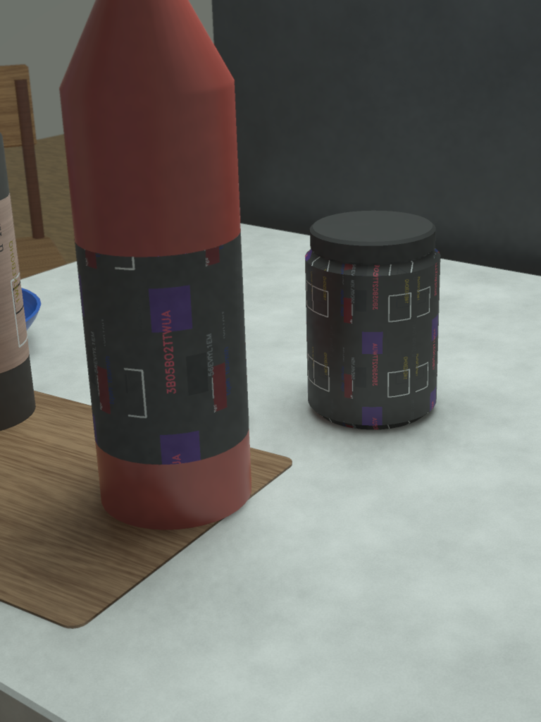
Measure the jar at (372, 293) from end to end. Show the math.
Physical size ≈ 14.5 cm
Edge pixels: (372, 211), (372, 429)
Apparent size = 429 − 211 = 218 px
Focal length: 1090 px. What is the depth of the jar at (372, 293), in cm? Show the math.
Depth = focal length × physical size / apparent size = 1090 × 14.5 / 218 = 72.5 cm
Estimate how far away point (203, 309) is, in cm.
55.5
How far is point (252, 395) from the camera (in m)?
0.77
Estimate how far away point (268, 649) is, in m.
0.50
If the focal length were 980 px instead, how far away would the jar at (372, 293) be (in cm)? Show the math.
Depth = focal length × physical size / apparent size = 980 × 14.5 / 218 = 65.2 cm
